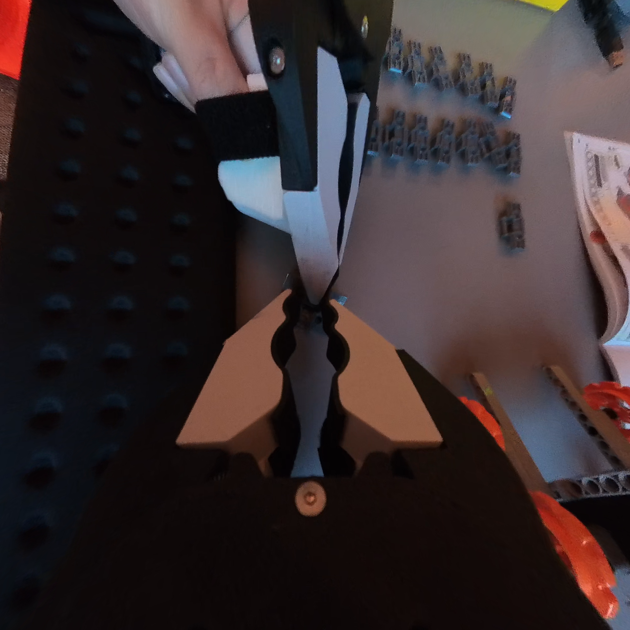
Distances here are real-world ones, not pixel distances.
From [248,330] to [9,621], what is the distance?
0.452 feet

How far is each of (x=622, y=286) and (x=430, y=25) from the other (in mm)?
255

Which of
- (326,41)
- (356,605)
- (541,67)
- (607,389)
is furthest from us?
(541,67)

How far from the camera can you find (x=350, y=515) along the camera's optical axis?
4.8 cm

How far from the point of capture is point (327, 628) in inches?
1.45

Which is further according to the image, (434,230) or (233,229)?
(434,230)

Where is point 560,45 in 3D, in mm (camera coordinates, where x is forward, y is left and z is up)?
(246, -229, 251)

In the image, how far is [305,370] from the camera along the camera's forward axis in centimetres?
15.5

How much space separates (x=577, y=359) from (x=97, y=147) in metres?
0.330

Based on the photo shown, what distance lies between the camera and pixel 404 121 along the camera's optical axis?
0.187 metres

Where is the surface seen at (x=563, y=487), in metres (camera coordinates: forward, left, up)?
(0.129, -0.121, -0.084)

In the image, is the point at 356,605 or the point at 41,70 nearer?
the point at 356,605

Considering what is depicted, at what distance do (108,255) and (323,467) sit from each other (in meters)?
0.154

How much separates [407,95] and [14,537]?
32.6cm

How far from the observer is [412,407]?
7.2cm

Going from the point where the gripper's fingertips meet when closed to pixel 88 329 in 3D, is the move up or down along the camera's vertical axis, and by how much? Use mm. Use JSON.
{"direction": "down", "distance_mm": 20}

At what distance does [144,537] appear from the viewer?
0.149ft

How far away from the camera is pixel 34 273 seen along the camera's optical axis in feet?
0.376

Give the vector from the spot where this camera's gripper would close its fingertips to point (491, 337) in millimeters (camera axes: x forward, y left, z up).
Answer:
(33, -126, -29)

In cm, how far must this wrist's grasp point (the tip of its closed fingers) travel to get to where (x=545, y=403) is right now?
18.5

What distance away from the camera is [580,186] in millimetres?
223

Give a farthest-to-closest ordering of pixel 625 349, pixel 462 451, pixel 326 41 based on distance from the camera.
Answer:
pixel 625 349 > pixel 326 41 > pixel 462 451

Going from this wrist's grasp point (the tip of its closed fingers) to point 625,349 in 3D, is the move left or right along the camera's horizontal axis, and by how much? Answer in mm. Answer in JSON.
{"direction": "right", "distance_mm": 242}

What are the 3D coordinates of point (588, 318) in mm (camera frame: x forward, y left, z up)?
(207, -214, -3)

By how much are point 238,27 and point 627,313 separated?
293 mm

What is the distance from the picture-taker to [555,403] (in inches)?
7.45

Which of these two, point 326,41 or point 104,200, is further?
point 104,200
